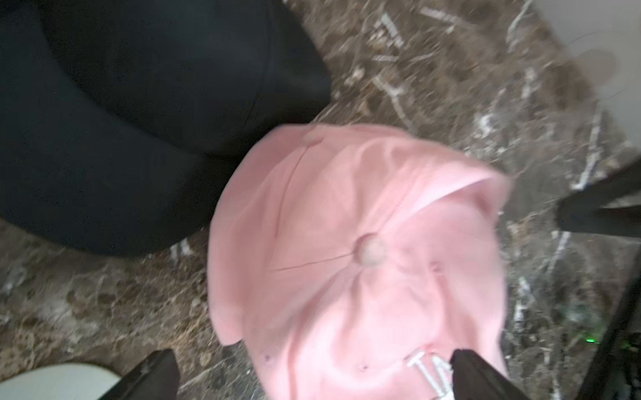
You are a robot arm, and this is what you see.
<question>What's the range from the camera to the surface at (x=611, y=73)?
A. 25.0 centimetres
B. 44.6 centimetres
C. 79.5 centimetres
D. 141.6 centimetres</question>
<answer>B. 44.6 centimetres</answer>
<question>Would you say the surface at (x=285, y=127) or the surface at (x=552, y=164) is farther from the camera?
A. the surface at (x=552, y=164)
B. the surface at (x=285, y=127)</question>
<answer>A. the surface at (x=552, y=164)</answer>
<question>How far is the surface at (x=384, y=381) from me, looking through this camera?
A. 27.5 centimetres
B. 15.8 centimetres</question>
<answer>B. 15.8 centimetres</answer>
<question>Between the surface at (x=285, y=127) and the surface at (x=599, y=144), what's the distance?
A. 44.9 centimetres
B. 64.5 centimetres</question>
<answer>A. 44.9 centimetres</answer>
